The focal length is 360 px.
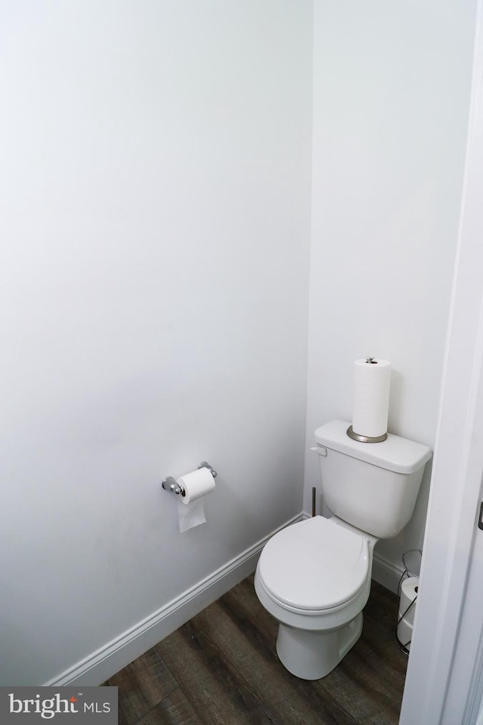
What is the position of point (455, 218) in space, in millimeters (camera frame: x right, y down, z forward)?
(715, -481, 1188)

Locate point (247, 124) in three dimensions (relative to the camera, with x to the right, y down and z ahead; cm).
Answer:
(2, -88, 131)

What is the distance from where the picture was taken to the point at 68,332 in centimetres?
103

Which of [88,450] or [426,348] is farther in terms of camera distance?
[426,348]

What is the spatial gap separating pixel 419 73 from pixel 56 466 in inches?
68.0

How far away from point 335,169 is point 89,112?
3.16 feet

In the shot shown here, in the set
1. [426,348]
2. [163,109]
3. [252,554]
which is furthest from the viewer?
[252,554]

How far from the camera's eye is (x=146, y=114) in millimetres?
1077

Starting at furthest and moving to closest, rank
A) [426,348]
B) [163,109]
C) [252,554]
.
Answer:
[252,554], [426,348], [163,109]

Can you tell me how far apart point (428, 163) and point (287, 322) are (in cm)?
77

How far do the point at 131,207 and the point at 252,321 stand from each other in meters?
0.62

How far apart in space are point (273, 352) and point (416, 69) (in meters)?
1.11

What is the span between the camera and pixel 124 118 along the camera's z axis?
1.04m

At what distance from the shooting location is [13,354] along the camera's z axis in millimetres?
951

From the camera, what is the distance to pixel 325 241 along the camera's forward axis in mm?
1576

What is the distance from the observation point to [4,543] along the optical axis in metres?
1.01

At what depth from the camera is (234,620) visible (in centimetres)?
151

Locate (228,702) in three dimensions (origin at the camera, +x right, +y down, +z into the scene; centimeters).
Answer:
(-4, 116, 121)

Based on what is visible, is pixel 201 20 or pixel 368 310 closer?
pixel 201 20

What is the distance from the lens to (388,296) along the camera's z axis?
1.41 meters

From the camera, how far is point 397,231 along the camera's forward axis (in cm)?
134

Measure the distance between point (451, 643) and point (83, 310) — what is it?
1.23 m

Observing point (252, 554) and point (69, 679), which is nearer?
point (69, 679)
